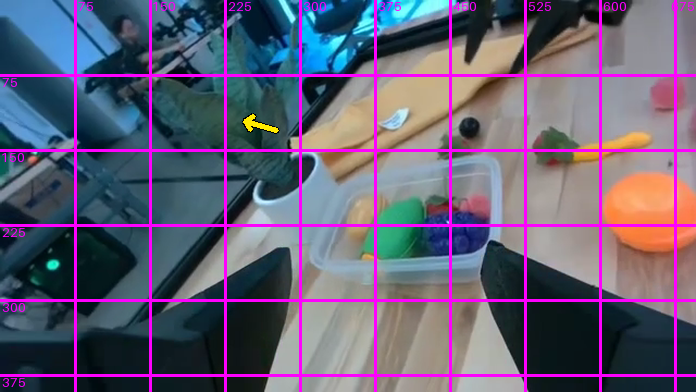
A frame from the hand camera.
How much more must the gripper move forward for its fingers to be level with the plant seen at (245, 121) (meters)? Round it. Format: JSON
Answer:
{"result_m": 0.25}
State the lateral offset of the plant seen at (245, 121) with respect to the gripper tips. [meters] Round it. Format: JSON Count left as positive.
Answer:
{"left_m": 0.12}
